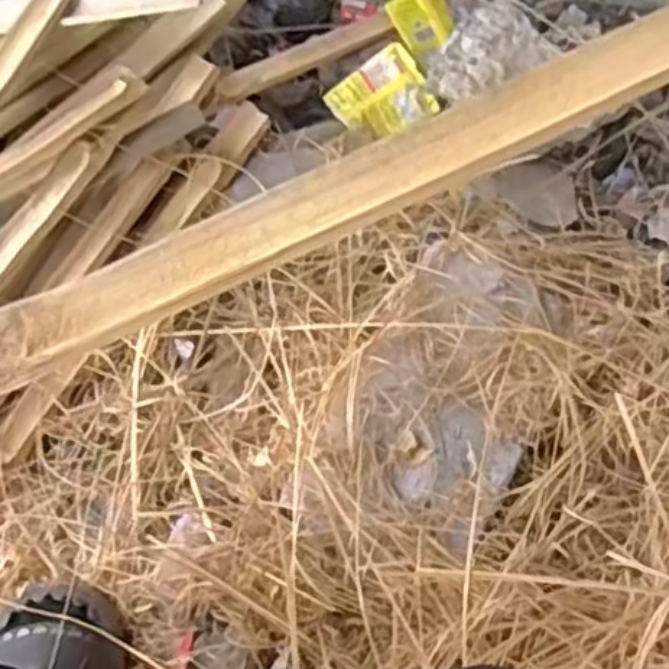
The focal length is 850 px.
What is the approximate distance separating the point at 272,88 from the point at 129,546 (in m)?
0.61

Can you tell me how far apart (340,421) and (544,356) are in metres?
0.21

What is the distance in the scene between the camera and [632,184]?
1.08 metres

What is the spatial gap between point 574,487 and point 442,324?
209mm

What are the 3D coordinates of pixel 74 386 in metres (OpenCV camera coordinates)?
(-0.271, 0.061, 0.922)

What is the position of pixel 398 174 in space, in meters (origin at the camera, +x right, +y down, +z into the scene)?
(0.029, -0.066, 0.375)

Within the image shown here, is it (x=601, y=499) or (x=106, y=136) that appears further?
(x=106, y=136)

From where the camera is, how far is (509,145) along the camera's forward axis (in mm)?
375

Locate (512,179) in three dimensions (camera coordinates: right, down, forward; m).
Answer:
(0.225, -0.187, 1.079)

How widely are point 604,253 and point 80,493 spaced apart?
0.65 metres

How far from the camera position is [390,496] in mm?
801

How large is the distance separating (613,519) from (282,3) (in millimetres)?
796

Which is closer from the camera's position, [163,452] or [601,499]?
[601,499]

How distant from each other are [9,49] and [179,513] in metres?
0.52

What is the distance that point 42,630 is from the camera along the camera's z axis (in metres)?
0.77

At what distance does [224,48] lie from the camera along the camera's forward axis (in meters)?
1.16

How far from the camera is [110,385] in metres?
0.92

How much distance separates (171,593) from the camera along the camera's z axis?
2.680 feet

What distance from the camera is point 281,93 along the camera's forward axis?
1166mm

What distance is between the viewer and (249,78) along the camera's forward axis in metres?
1.09
